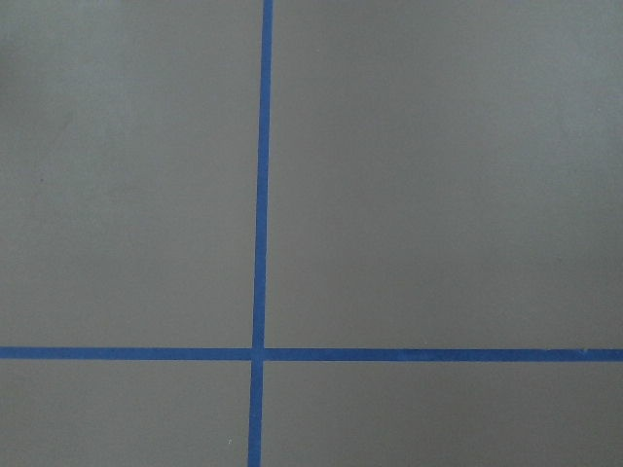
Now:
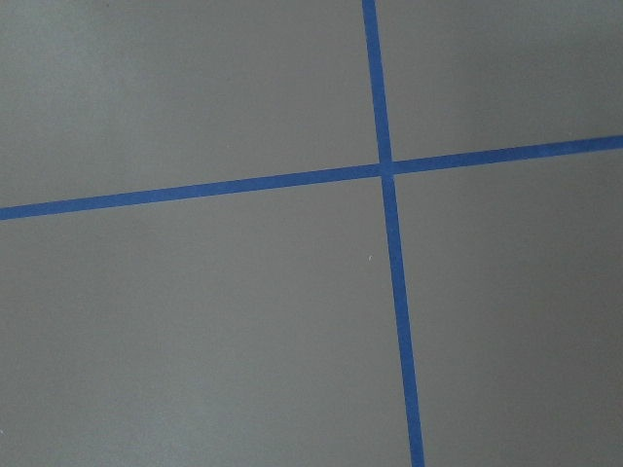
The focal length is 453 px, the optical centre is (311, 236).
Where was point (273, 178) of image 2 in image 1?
[151, 350]
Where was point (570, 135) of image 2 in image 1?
[426, 343]
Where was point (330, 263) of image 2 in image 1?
[191, 442]
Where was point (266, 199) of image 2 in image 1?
[141, 370]
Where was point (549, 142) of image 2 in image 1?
[406, 347]
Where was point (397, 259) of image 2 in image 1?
[256, 446]
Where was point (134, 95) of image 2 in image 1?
[44, 258]
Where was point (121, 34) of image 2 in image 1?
[46, 204]
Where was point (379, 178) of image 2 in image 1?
[249, 362]
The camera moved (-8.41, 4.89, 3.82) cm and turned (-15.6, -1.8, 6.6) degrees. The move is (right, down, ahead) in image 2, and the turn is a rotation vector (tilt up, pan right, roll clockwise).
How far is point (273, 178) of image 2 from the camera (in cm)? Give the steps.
Match in image 1: (151, 350)
Lens distortion: small
Corrected for the turn = (151, 350) rotated by (15.6, 1.8, -6.6) degrees = (179, 240)
Parallax in x = 179 - 273 = -94 px
Pixels from centre = 179 - 311 = -132 px
Depth = (focal length * move right - pixels from centre * move ahead) / parallax = (453 * (-8.41) - (-132) * 3.82) / (-94) = (-3809.73 - (-504.24)) / (-94) = -3305.49 / (-94) = 35.2 cm
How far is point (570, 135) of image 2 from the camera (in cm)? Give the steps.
Match in image 1: (426, 343)
Lens distortion: small
Corrected for the turn = (426, 343) rotated by (15.6, 1.8, -6.6) degrees = (443, 204)
Parallax in x = 443 - 570 = -127 px
Pixels from centre = 443 - 311 = 132 px
Depth = (focal length * move right - pixels from centre * move ahead) / parallax = (453 * (-8.41) - 132 * 3.82) / (-127) = (-3809.73 - 504.24) / (-127) = -4313.97 / (-127) = 34.0 cm
